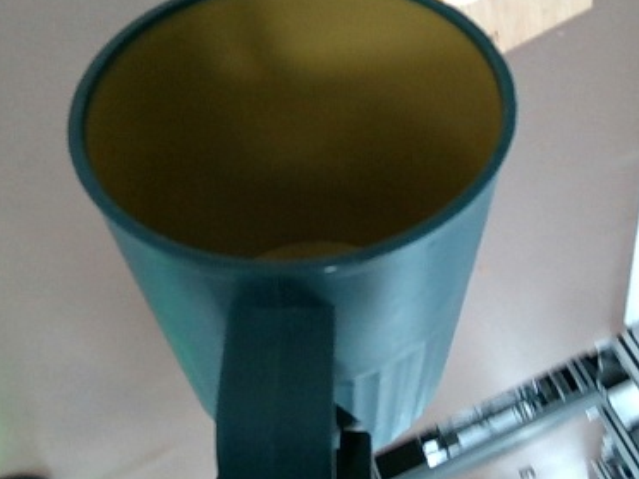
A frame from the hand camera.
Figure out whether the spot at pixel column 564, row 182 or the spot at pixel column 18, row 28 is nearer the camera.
Between the spot at pixel column 18, row 28 and the spot at pixel column 564, row 182, the one closer to the camera is the spot at pixel column 18, row 28.

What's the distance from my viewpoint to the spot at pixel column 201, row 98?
From where the picture was taken, the spot at pixel column 201, row 98 is about 15.8 centimetres away.

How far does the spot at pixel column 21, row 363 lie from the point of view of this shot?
In camera coordinates, the spot at pixel column 21, row 363 has a depth of 69.9 centimetres.

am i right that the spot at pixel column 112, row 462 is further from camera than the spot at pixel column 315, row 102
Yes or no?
Yes

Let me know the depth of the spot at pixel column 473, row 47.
The spot at pixel column 473, row 47 is at a depth of 13.1 centimetres.

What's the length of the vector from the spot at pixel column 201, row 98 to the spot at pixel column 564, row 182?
The estimated distance from the spot at pixel column 564, row 182 to the spot at pixel column 201, row 98 is 71.8 centimetres.

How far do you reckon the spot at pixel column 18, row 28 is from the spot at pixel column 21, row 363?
The distance of the spot at pixel column 18, row 28 from the spot at pixel column 21, row 363 is about 40.9 centimetres.

